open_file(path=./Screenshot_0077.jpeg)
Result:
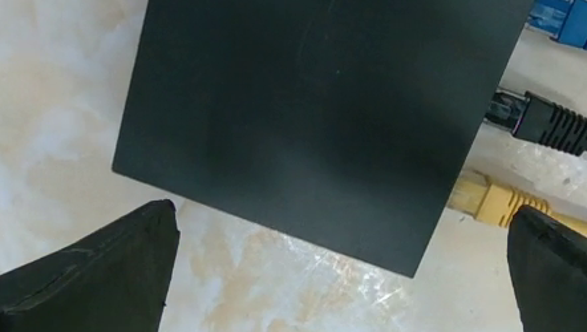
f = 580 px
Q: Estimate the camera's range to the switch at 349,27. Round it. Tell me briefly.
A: It's 0.15 metres away.
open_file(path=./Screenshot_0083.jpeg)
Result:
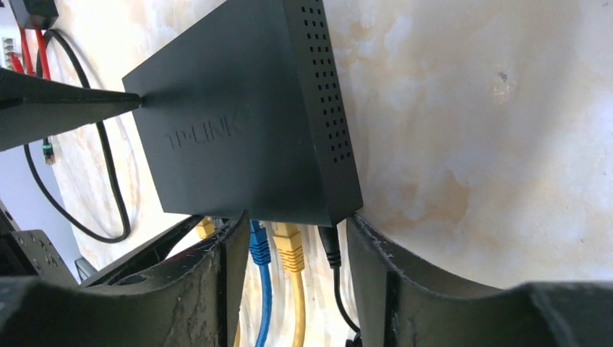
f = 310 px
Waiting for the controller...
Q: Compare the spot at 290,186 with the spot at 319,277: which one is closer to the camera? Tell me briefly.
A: I'd say the spot at 290,186.
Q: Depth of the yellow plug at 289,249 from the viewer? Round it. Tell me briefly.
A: Around 0.16 metres.
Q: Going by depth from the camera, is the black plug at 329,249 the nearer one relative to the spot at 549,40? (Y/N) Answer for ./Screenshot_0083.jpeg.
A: N
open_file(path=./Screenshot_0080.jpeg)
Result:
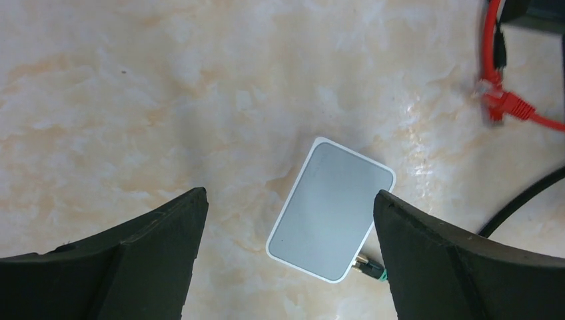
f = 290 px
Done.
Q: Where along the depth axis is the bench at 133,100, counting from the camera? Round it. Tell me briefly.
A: About 0.23 metres.
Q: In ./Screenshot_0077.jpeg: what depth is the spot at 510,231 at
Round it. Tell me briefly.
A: Roughly 0.14 metres from the viewpoint.
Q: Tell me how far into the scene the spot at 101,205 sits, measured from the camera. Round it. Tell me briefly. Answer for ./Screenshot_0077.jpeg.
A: Close to 0.22 metres.
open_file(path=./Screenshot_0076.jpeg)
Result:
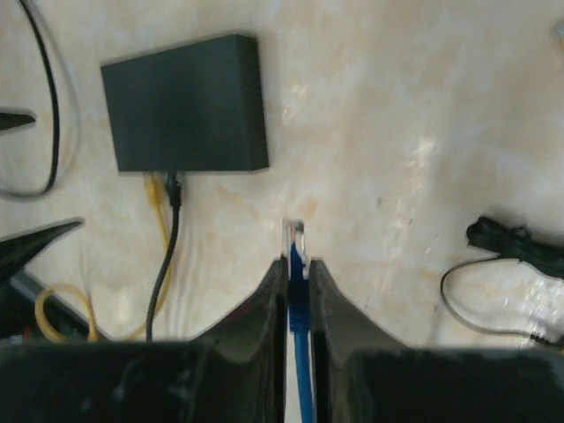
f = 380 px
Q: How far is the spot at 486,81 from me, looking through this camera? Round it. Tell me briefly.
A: The spot at 486,81 sits about 0.21 metres away.
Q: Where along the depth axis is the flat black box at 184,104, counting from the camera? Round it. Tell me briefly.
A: I'd say 0.31 metres.
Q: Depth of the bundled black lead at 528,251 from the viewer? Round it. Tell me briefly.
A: I'd say 0.20 metres.
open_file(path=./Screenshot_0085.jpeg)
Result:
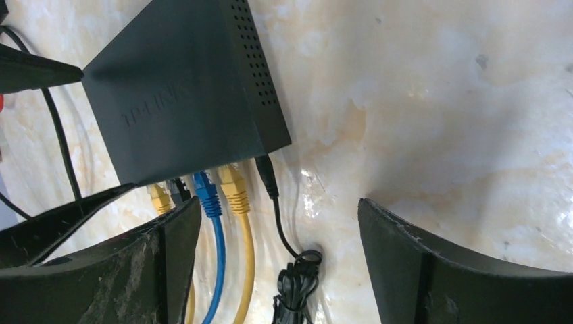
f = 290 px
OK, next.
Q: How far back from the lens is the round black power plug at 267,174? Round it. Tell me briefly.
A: Looks like 0.16 metres.
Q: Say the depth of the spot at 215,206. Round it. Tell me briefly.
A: The camera is 0.20 metres from the spot at 215,206.
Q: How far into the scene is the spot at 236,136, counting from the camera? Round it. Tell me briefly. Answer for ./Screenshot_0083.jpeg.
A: Estimated at 0.15 metres.
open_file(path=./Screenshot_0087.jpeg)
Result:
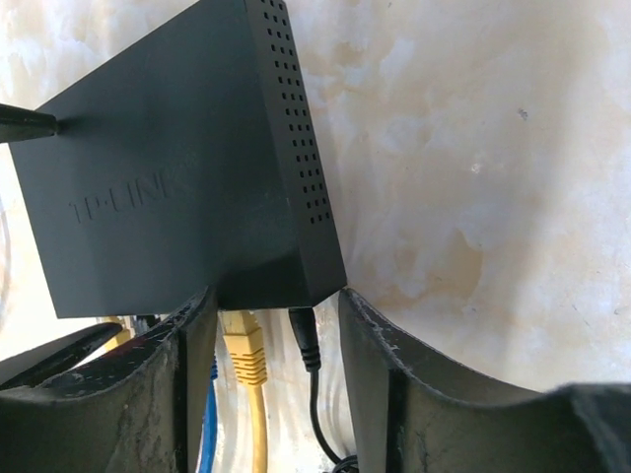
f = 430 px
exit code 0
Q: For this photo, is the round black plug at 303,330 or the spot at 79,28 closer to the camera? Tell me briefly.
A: That's the round black plug at 303,330.
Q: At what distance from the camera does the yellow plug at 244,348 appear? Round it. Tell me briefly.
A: 0.16 metres or so.
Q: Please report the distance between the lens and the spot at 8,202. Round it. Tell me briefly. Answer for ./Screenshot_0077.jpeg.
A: Estimated at 0.22 metres.
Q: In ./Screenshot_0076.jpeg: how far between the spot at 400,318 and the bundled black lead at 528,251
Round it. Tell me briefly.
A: About 0.10 metres apart.
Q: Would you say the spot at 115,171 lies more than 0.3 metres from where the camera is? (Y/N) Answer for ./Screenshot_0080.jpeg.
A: N
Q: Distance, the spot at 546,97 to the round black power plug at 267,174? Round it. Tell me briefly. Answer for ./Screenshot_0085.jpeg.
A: Close to 0.12 metres.
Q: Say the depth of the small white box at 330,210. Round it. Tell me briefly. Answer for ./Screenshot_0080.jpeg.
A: That's 0.22 metres.
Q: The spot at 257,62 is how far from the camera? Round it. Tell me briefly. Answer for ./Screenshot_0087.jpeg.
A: It's 0.12 metres away.
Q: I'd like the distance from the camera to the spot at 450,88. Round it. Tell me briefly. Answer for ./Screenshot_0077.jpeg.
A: 0.15 metres.
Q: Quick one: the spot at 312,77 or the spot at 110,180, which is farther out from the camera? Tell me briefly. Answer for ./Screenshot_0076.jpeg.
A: The spot at 110,180 is farther.
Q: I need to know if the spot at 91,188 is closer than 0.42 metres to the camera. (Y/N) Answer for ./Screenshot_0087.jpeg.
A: Y
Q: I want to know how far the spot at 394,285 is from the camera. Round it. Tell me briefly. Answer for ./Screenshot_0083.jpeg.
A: Approximately 0.07 metres.
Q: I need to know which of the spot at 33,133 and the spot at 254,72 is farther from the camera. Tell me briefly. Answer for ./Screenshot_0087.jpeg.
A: The spot at 33,133 is the farther one.
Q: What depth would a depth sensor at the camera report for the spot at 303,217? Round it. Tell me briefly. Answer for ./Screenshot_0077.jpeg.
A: 0.17 metres or so.
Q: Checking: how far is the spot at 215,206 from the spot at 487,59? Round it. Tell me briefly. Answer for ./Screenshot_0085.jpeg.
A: About 0.17 metres, straight-line.
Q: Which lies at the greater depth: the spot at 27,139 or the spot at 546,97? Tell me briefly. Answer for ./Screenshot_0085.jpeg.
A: Farther: the spot at 27,139
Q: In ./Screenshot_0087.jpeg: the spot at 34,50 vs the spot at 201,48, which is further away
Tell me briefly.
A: The farther one is the spot at 34,50.
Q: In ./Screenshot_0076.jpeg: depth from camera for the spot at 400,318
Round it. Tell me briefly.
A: It's roughly 0.27 metres from the lens.
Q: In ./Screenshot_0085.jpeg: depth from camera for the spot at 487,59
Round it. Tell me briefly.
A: It's 0.11 metres away.
